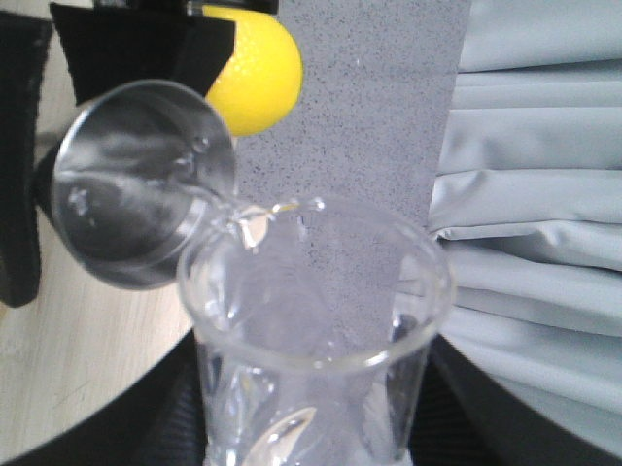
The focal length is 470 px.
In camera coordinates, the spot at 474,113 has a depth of 53.2 centimeters.
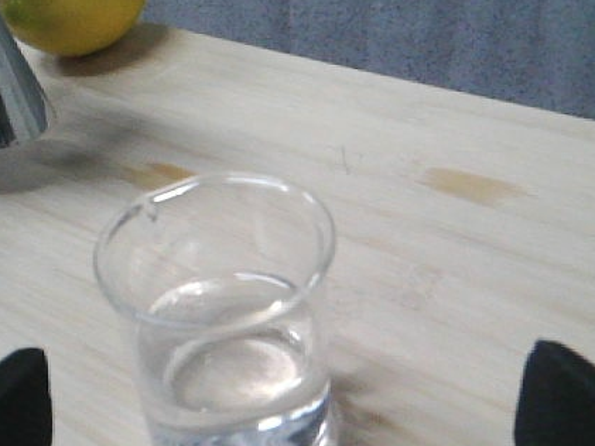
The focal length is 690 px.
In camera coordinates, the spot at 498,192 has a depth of 24.8 centimeters.
